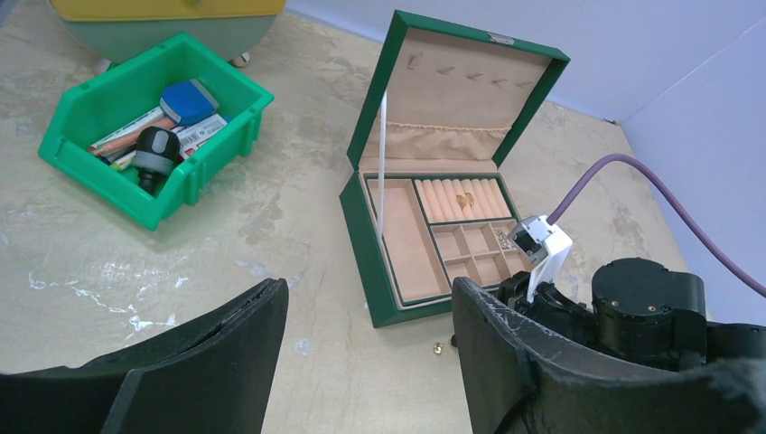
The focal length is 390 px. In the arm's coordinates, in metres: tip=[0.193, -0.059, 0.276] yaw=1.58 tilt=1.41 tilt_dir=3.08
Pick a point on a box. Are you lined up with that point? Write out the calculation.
Box: pixel (363, 235)
Spot straight below the gripper: (263, 389)
Offset right in the image ≈ 0.078 m
Offset up in the image ≈ 0.161 m
Image right, in the arm's axes = (cos(yaw), sin(yaw)) = (cos(1.58), sin(1.58)) = (-0.009, 1.000)
Image up, in the arm's axes = (-sin(yaw), cos(yaw)) = (-1.000, -0.009)
Move = offset right × image right + offset up × image up = 0.078 × (-0.009, 1.000) + 0.161 × (-1.000, -0.009) = (-0.162, 0.077) m
New position = tip + move = (0.193, -0.059) + (-0.162, 0.077) = (0.031, 0.018) m
Distance to move = √((-0.162)² + 0.077²) = 0.179 m
Lined up (within 0.02 m)? 0.179 ≥ 0.02, so no
